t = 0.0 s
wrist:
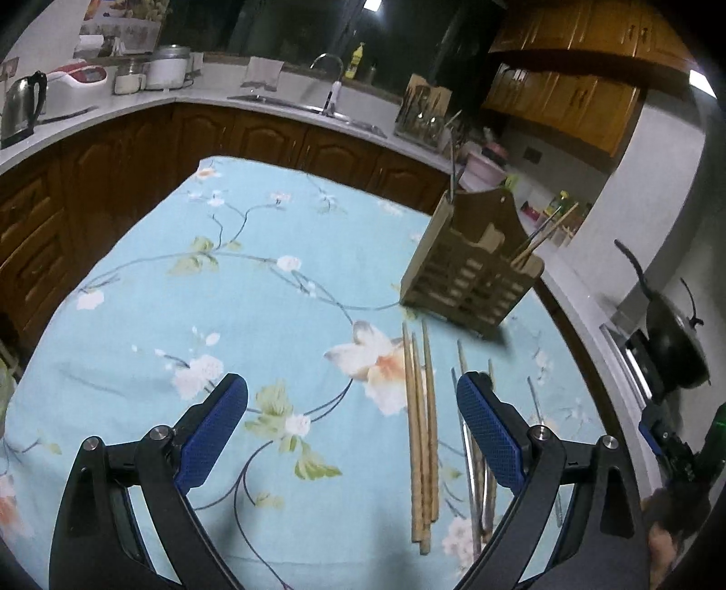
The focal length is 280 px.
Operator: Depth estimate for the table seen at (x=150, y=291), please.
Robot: That's 229mm.
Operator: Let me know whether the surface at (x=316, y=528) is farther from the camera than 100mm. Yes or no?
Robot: Yes.
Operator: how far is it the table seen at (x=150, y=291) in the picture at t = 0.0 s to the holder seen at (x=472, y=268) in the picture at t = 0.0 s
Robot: About 353mm, straight-line.
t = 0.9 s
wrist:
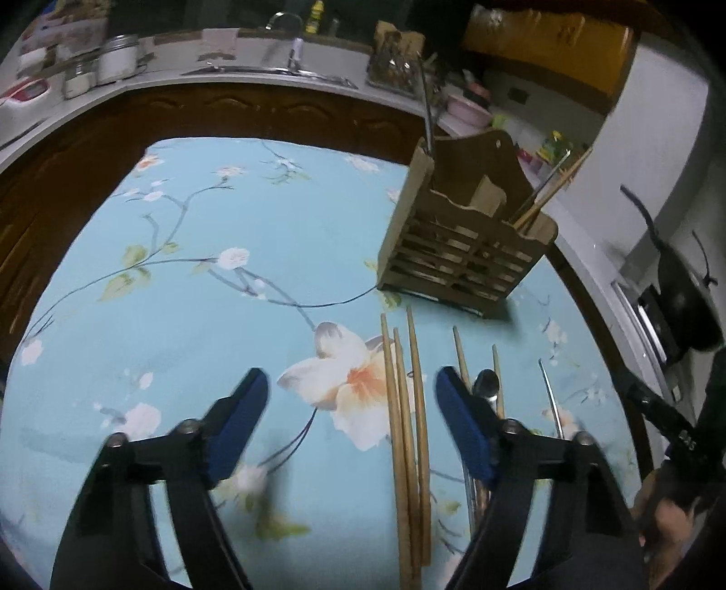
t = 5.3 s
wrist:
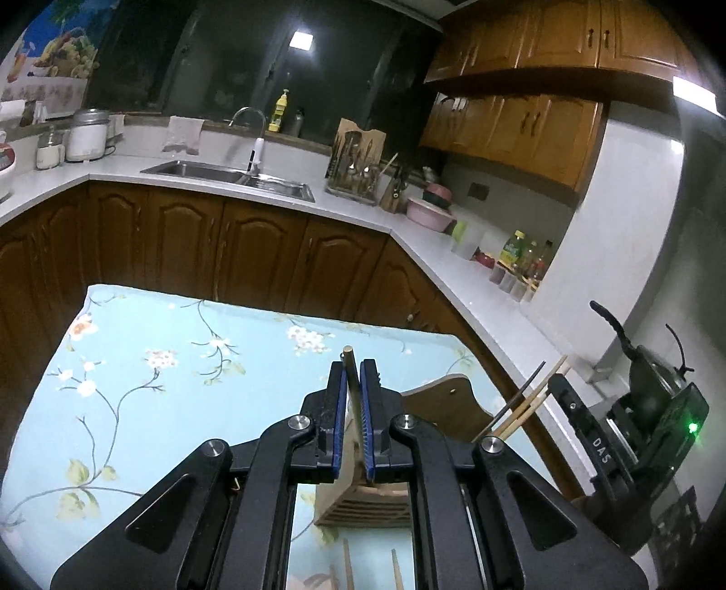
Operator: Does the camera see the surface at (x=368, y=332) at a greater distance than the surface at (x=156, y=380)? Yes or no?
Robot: Yes.
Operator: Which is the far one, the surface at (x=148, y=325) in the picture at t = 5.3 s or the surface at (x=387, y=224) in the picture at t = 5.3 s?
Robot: The surface at (x=387, y=224) in the picture at t = 5.3 s is the farther one.
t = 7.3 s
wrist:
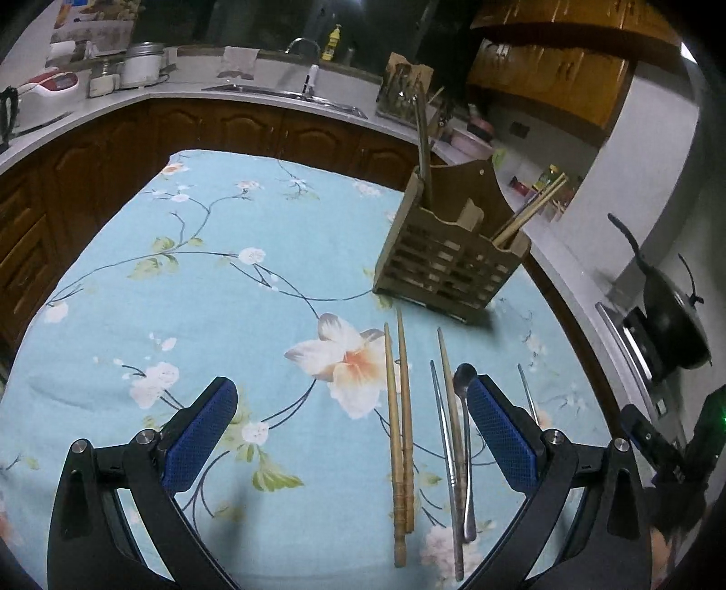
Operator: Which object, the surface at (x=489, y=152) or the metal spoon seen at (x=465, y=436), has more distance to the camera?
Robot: The surface at (x=489, y=152) sits farther back.
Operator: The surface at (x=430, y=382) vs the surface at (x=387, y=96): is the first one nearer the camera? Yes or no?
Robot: Yes.
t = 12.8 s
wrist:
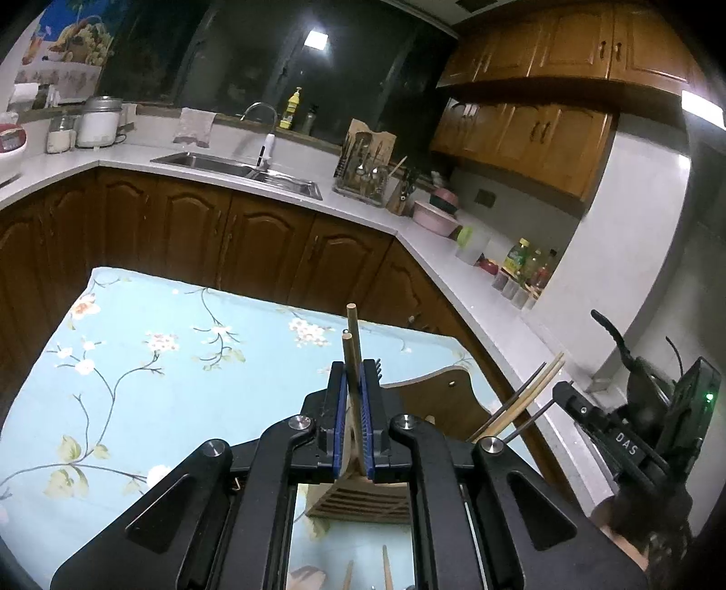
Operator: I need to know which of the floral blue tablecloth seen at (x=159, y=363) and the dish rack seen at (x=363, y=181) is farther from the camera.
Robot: The dish rack.
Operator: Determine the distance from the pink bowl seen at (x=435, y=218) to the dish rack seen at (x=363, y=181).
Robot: Somewhere around 453mm.
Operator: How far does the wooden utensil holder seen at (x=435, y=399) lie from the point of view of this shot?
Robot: Depth: 215mm.
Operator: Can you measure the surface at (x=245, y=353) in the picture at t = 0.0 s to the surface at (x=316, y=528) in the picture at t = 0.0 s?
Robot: It comes to 153mm.
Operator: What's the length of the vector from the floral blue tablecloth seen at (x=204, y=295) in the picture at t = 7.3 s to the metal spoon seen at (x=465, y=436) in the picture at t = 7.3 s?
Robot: Around 285mm.
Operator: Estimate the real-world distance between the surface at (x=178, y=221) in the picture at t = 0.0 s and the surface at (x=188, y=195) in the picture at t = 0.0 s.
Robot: They're about 83mm apart.
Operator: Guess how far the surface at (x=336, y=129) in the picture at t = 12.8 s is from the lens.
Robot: The depth is 1506mm.
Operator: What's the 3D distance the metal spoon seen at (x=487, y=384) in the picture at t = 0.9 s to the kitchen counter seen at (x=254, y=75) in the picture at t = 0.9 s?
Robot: Approximately 1292mm.
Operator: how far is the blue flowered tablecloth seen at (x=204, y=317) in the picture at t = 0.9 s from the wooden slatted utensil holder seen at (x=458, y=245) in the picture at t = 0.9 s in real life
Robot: approx 229mm
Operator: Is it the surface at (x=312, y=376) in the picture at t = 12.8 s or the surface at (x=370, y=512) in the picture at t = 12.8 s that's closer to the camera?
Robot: The nearer one is the surface at (x=370, y=512) in the picture at t = 12.8 s.
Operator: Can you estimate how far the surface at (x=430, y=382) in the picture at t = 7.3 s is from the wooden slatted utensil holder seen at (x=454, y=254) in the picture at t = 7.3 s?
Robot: 136mm or so.
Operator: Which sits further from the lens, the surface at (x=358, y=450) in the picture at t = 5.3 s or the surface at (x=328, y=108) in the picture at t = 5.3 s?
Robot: I think the surface at (x=328, y=108) in the picture at t = 5.3 s.
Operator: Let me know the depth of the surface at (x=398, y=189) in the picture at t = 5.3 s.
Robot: 1477mm from the camera.
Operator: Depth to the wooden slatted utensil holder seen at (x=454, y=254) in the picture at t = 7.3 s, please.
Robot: Depth: 284mm.
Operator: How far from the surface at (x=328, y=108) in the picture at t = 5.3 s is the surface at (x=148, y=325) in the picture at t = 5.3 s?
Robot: It's about 1633mm.
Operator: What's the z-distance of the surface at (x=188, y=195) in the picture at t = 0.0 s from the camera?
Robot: It's 372mm away.
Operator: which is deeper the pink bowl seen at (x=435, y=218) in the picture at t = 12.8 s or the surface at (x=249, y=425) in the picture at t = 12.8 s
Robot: The pink bowl seen at (x=435, y=218) in the picture at t = 12.8 s.
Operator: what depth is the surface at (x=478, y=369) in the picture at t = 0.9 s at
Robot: That's 251mm.
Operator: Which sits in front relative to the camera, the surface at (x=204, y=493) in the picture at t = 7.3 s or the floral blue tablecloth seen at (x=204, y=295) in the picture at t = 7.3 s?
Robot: Pretty sure it's the surface at (x=204, y=493) in the picture at t = 7.3 s.
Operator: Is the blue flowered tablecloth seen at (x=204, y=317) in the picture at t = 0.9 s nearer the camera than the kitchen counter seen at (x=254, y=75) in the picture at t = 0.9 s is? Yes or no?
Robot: Yes.
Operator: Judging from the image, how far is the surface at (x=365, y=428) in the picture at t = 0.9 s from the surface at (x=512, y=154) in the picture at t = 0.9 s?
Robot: Approximately 285mm.
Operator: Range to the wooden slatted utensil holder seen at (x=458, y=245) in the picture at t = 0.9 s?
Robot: Looks like 236mm.
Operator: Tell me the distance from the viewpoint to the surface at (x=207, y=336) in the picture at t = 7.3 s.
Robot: 220mm or so.
